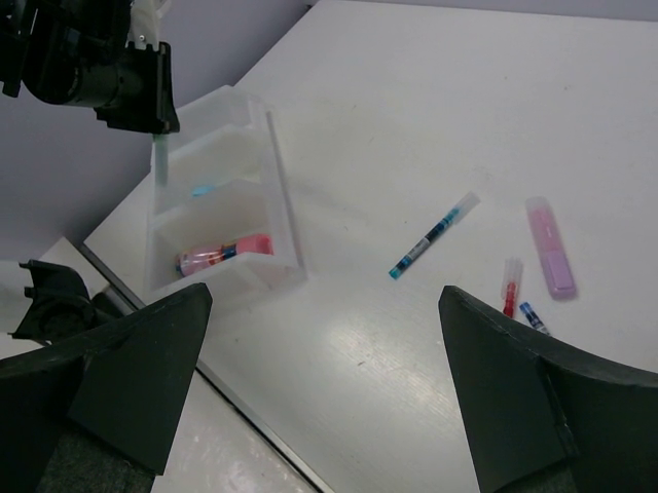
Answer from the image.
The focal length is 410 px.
**Question:** Does the blue pen seen at (469, 200) appear on the left or right relative to the tool tip?
**Answer:** right

**Question:** How far forward of the tool tip is the red pen seen at (512, 264), along the tool axis? No need to be exact.
**Answer:** 18 centimeters

**Question:** Should the hand be moved left or right to match up with the purple highlighter?
**Answer:** right

